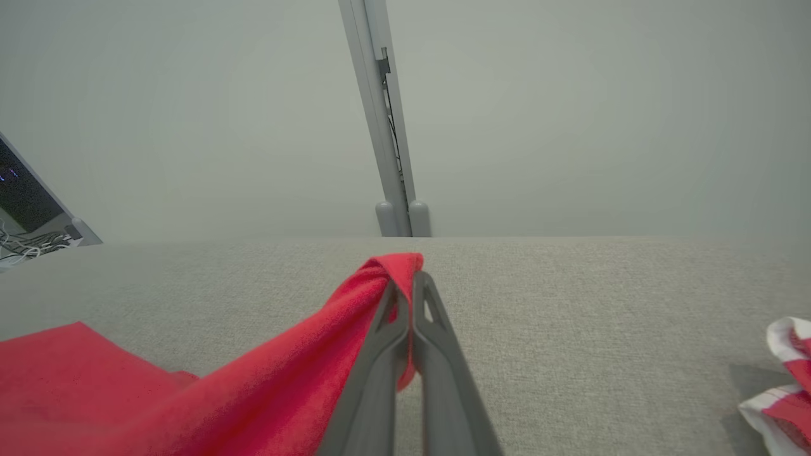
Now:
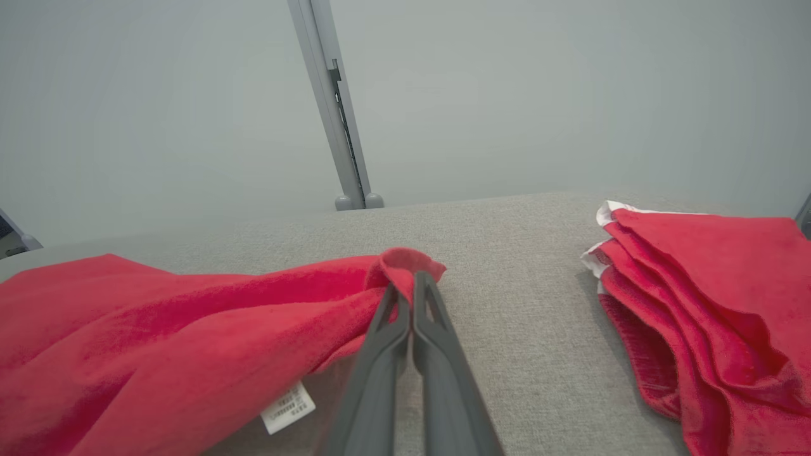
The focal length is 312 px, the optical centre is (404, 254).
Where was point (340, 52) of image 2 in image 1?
[391, 41]
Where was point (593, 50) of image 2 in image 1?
[714, 43]
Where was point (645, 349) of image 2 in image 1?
out of view
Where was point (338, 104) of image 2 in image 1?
[385, 98]
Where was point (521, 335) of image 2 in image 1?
out of view
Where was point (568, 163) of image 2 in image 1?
[659, 180]
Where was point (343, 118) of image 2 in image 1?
[389, 114]
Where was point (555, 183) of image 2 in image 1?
[638, 203]
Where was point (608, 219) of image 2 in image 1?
[792, 350]
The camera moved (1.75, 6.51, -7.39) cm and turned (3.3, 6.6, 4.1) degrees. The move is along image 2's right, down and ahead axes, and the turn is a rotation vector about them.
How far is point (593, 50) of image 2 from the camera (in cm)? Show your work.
Same point in image 1: (714, 43)
Lens distortion: too large to triangulate
Depth by eye ≈ 50.4 cm
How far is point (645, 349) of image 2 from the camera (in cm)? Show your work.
Same point in image 1: out of view, so can't triangulate
Depth by eye ≈ 16.3 cm
